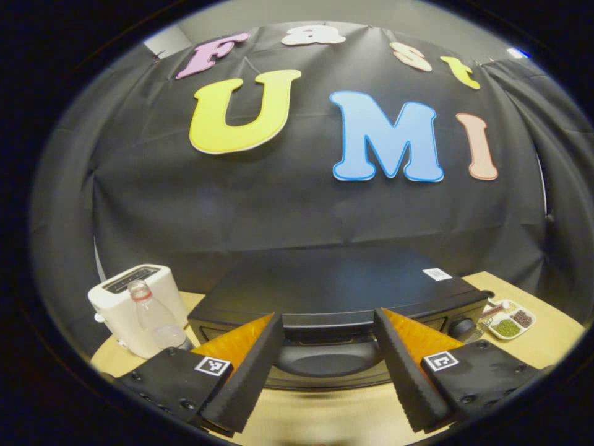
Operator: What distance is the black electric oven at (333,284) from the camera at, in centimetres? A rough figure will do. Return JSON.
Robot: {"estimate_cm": 23}
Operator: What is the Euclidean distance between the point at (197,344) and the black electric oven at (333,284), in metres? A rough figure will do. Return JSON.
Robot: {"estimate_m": 0.37}
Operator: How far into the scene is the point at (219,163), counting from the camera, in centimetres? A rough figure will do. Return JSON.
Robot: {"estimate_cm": 48}
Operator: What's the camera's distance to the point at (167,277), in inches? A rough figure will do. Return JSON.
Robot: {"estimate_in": 14}
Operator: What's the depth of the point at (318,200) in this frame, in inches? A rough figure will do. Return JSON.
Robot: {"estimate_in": 19}
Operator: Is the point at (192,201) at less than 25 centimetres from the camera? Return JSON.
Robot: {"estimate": false}
